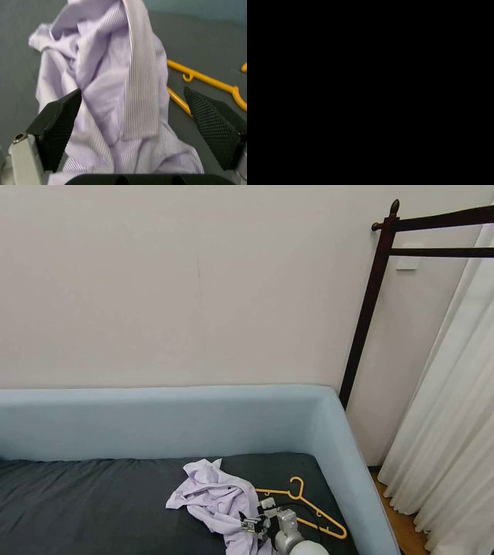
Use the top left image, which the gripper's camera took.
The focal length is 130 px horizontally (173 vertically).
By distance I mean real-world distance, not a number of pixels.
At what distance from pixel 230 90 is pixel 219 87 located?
2.1 centimetres

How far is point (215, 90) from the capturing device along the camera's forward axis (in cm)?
27.7

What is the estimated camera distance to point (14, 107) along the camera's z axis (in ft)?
0.936

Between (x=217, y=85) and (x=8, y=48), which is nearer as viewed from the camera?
(x=217, y=85)

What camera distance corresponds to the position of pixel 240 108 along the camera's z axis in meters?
0.254

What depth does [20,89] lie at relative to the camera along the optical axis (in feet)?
1.021

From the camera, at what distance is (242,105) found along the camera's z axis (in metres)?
0.251

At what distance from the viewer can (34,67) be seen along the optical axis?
1.142 feet

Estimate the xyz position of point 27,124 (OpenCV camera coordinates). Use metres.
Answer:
(-0.201, 0.049, 0.262)

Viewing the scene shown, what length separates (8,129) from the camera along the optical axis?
259 mm

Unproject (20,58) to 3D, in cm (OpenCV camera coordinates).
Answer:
(-30.6, -7.9, 37.2)

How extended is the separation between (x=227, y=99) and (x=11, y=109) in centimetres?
48.0

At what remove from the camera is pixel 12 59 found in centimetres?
37.1

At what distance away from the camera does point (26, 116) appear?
0.271m

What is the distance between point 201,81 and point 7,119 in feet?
1.457

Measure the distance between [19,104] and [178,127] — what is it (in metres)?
0.357

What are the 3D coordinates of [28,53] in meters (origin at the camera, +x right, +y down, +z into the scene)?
(-0.288, -0.093, 0.381)

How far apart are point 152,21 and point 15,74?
44.5 centimetres

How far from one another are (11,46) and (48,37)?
173 mm
